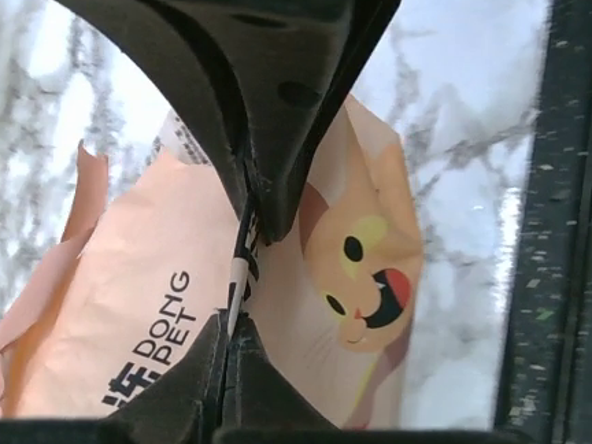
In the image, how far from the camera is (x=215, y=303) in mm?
170

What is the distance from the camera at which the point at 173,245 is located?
18.6cm

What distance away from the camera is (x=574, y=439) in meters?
0.273

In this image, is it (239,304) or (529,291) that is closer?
(239,304)

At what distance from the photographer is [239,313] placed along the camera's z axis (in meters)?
0.138

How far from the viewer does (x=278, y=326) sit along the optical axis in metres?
0.160

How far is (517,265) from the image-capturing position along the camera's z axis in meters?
0.302

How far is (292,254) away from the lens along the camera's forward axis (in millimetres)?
169

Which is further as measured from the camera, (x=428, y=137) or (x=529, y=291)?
(x=428, y=137)

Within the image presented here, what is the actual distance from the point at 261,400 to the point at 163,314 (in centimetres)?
9.5

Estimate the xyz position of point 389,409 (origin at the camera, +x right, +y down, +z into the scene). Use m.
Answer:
(0.035, 0.070, 0.198)

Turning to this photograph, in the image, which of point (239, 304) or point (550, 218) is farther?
point (550, 218)

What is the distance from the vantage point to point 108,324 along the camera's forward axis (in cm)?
17.1

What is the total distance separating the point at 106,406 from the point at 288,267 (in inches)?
2.81

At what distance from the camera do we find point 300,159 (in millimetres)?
131

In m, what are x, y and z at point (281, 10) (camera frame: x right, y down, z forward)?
(-0.002, -0.024, 0.062)

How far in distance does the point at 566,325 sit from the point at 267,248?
205 millimetres

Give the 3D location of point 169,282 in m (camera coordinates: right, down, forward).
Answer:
(-0.043, 0.021, 0.178)

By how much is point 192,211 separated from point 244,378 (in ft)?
0.352

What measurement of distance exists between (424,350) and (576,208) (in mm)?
115

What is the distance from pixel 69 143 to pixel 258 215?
0.256 metres

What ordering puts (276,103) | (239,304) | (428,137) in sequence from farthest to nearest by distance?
(428,137), (239,304), (276,103)

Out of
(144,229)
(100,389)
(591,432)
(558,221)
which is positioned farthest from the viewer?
(558,221)
